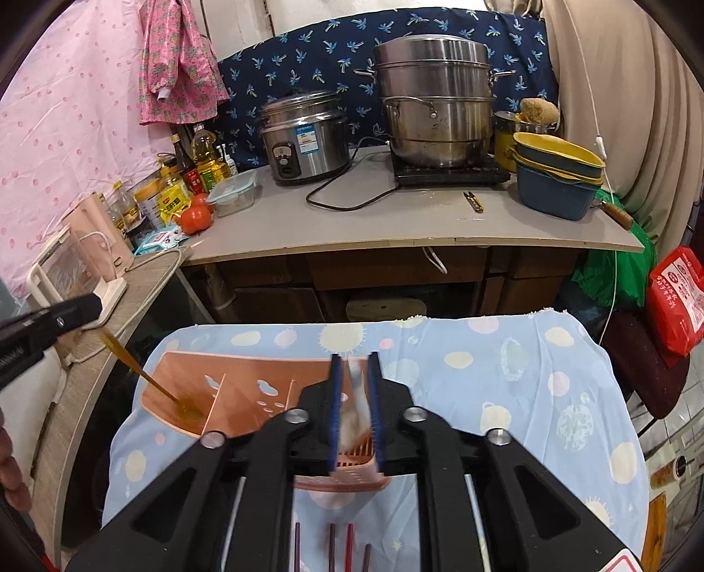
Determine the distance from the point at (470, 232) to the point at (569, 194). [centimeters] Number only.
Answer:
24.5
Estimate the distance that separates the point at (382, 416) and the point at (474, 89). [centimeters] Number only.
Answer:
63.1
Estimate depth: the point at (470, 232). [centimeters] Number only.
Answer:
43.7
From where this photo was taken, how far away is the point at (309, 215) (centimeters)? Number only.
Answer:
57.3
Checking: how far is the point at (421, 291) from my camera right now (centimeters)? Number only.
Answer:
93.4
